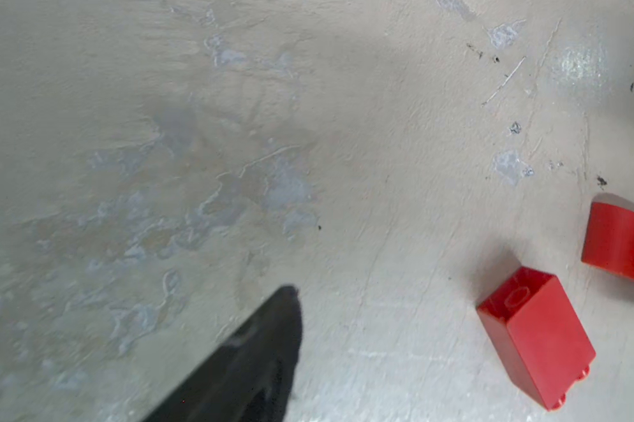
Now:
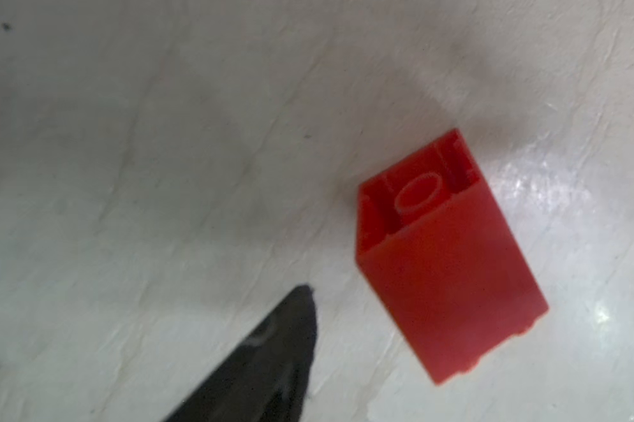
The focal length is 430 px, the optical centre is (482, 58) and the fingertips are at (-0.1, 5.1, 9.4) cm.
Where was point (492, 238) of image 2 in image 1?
[561, 313]
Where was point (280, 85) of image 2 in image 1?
[437, 248]
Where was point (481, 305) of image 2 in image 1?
[561, 357]
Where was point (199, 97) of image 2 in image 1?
[399, 259]
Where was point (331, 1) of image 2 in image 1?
[459, 200]
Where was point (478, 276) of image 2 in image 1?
[558, 338]
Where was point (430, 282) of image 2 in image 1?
[534, 345]
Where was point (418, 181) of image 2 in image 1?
[515, 292]
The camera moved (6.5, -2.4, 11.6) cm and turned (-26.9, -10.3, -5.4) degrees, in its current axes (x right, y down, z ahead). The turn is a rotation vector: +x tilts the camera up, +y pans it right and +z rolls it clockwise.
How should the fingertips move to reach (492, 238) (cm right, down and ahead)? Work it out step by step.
In image 1: (561, 313)
Lens distortion: small, but non-square pixels can throw off triangulation
Depth by eye ~ 9.6 cm
Right of the camera ~ 0.2 cm
Down from the camera ~ 3.8 cm
From the fingertips = (right, down, depth) - fingertips = (0.2, 3.8, 9.6) - (-0.1, 5.1, 9.4) = (0.3, -1.3, 0.2) cm
If I closed now, would that point be between the fingertips? maybe
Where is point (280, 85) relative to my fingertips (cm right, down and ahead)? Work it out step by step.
In image 1: (437, 248)
Lens distortion: small
With the camera's turn undone = (437, 248) rotated by (26.9, 10.3, 5.4) degrees = (509, 33)
Shift in x = 509 - 280 = 229 px
Pixels from centre = 509 - 482 = 27 px
Depth = (focal length * move right - pixels from centre * move ahead) / shift = (430 * 6.5 - 27 * 11.6) / 229 = (2795 - 313.2) / 229 = 2481.8 / 229 = 10.8 cm
Right of the camera = (x - centre x) * depth / focal length = (280 - 482) * 10.8 / 430 = -5.1 cm
Down from the camera = (y - centre y) * depth / focal length = (85 - 58) * 10.8 / 430 = 0.7 cm
From the fingertips = (right, down, depth) - fingertips = (-5.1, 0.7, 10.8) - (-0.1, 5.1, 9.4) = (-5.0, -4.4, 1.4) cm
If I closed now, would that point be between the fingertips? no
